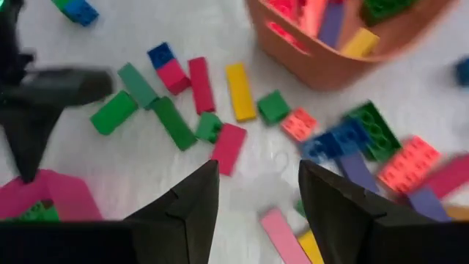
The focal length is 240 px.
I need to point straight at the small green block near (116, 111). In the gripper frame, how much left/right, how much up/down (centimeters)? 17.0 to the left, 3.1 down
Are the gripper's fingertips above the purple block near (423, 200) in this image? yes
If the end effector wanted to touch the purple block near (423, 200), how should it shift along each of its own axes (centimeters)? 17.2 to the right, 8.6 down, 9.6 forward
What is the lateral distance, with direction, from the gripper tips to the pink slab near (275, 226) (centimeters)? 3.6 to the right
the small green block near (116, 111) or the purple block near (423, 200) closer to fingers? purple block
